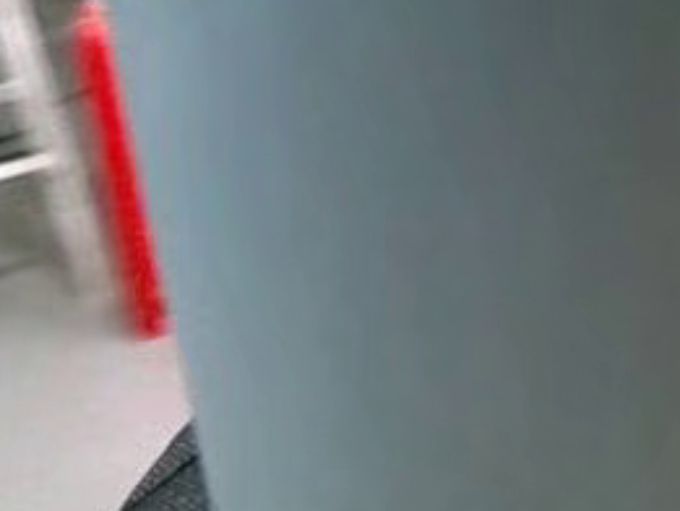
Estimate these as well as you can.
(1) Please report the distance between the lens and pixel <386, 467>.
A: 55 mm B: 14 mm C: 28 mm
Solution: A: 55 mm
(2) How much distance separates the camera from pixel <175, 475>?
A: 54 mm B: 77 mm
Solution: B: 77 mm
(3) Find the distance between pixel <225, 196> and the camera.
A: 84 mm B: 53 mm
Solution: B: 53 mm
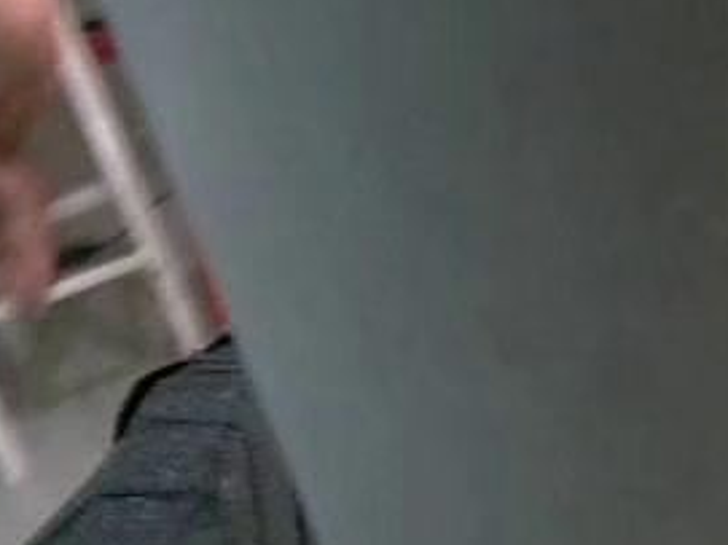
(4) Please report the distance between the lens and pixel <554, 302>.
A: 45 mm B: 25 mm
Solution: A: 45 mm
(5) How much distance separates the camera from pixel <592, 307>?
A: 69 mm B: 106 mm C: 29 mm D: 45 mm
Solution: D: 45 mm
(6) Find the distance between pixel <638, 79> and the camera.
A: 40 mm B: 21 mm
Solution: A: 40 mm
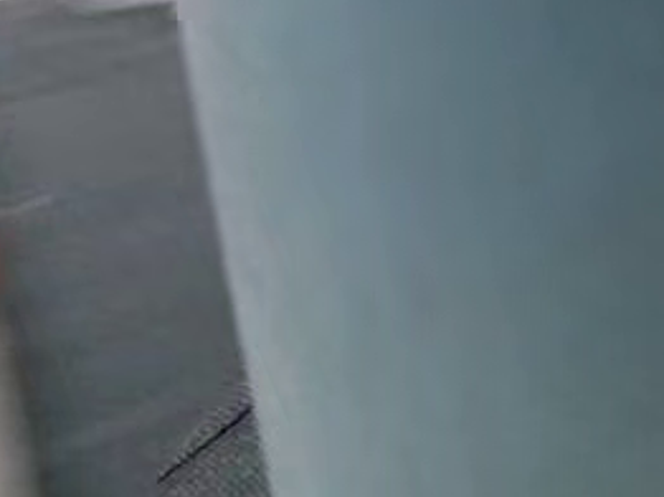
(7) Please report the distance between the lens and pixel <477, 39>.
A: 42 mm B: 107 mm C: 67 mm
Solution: A: 42 mm
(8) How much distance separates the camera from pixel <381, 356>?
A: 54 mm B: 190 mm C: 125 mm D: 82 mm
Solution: A: 54 mm
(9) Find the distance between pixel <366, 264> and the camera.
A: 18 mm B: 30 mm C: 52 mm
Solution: C: 52 mm
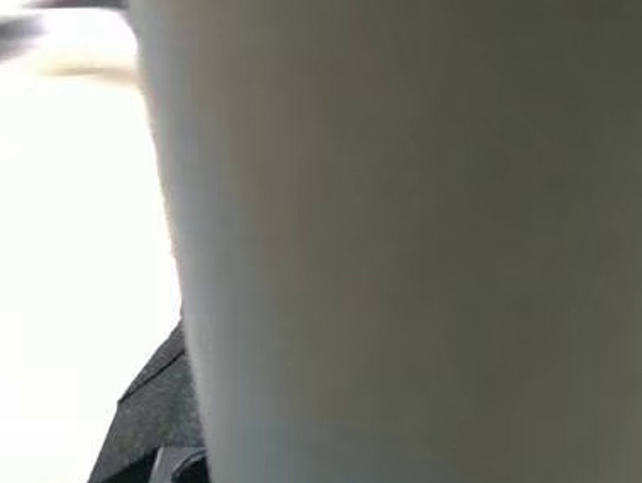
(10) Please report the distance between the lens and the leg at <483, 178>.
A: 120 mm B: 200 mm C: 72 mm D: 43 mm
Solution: D: 43 mm
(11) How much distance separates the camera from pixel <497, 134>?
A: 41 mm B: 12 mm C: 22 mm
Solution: A: 41 mm
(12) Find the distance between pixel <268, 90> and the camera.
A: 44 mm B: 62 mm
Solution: A: 44 mm
